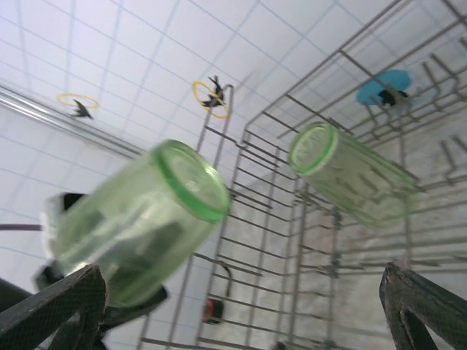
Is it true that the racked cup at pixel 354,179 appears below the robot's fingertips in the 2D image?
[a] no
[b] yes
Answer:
[a] no
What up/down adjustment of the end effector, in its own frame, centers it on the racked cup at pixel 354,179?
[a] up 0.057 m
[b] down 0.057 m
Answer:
[b] down 0.057 m
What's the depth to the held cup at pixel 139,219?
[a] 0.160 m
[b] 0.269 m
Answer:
[a] 0.160 m
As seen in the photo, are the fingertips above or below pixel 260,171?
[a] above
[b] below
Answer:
[b] below
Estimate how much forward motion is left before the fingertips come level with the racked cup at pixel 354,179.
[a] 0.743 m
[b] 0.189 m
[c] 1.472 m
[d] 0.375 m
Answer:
[b] 0.189 m
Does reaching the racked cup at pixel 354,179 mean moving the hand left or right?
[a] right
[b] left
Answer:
[a] right
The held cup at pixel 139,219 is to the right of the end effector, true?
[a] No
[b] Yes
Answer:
[a] No
